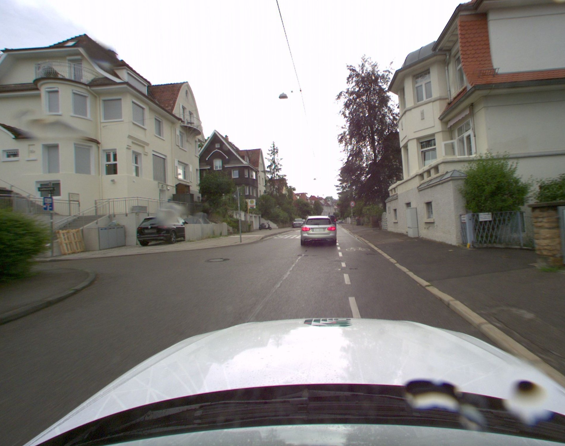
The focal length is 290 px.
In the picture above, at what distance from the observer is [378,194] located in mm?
21961

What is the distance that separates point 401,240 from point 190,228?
1288 cm

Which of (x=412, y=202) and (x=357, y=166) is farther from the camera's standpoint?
(x=357, y=166)

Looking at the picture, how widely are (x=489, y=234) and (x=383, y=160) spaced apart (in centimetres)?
1407

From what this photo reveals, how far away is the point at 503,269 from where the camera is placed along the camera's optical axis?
546 centimetres

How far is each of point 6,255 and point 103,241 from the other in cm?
1090

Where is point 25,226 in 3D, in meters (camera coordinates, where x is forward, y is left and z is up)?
(7.73, 5.94, -0.06)

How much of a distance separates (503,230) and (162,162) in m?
25.4

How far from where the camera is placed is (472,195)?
8.32 metres

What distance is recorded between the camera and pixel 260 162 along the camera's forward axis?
61.4 m

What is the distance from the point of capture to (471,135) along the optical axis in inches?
411

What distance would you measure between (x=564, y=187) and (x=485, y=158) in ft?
7.87

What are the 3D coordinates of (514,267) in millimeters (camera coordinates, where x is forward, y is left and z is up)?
(5406, -4858, -943)

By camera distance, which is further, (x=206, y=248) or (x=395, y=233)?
(x=395, y=233)

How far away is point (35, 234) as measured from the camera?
8.19 metres

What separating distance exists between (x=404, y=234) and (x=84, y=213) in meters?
20.2

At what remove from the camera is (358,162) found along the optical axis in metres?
23.2

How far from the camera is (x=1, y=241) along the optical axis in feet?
23.8

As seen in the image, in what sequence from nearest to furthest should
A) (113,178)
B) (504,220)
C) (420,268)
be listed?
(420,268) → (504,220) → (113,178)

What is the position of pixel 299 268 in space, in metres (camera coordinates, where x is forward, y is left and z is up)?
(7.85, -0.50, -1.22)

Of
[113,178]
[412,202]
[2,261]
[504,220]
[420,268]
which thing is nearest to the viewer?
[420,268]

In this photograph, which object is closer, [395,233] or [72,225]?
[395,233]

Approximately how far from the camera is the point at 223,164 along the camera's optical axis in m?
51.8
